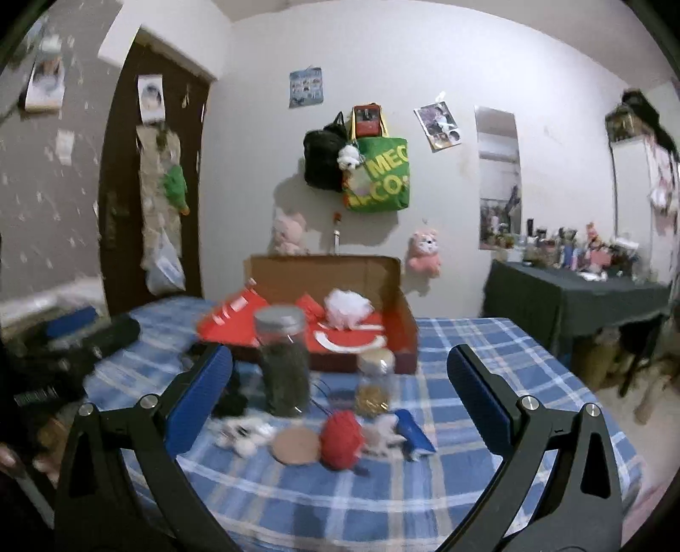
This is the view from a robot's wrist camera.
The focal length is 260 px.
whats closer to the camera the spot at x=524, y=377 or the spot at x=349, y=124 spot at x=524, y=377
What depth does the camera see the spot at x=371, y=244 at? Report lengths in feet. 4.8
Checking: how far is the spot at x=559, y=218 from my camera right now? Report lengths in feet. 4.0
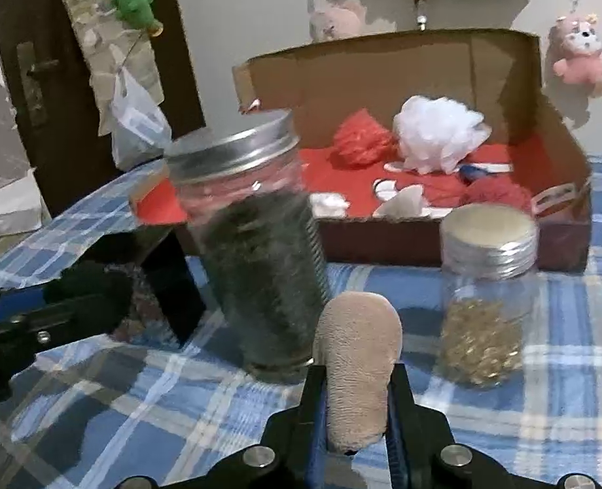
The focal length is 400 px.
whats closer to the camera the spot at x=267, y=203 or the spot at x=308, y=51 spot at x=267, y=203
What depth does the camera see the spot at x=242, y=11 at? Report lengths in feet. 4.4
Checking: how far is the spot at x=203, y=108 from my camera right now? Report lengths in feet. 5.4
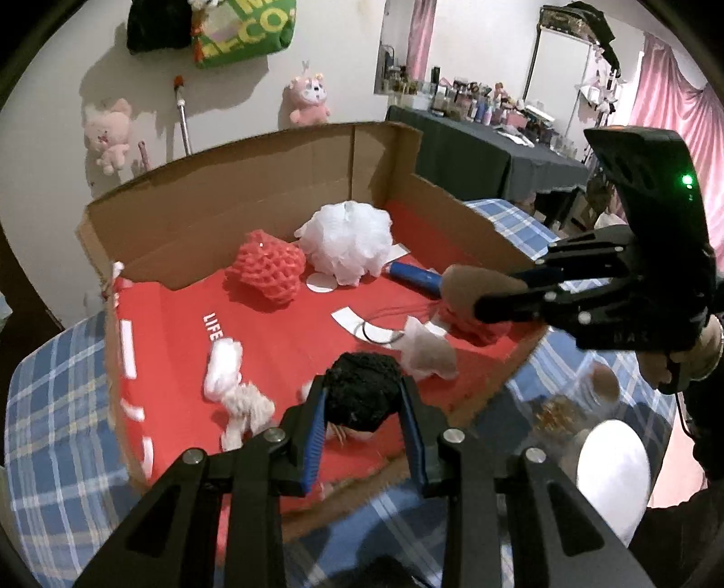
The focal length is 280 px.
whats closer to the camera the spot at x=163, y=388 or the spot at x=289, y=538 spot at x=289, y=538
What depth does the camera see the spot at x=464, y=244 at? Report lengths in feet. 1.0
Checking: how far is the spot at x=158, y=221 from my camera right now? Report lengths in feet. 0.6
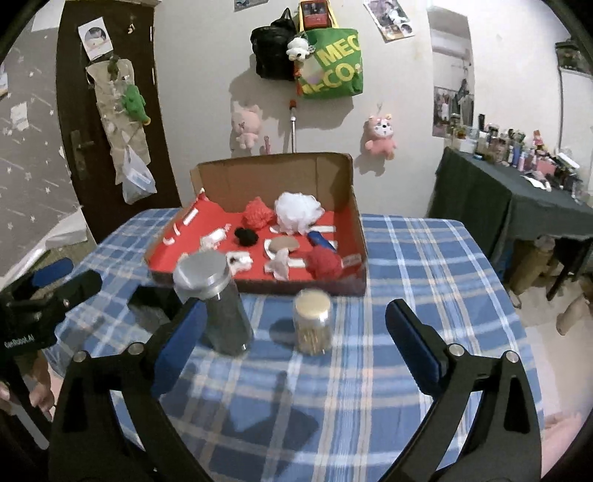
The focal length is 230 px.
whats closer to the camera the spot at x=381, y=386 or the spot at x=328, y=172 spot at x=381, y=386
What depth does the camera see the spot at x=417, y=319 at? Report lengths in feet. 0.3
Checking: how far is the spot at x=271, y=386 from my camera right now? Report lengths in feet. 0.7
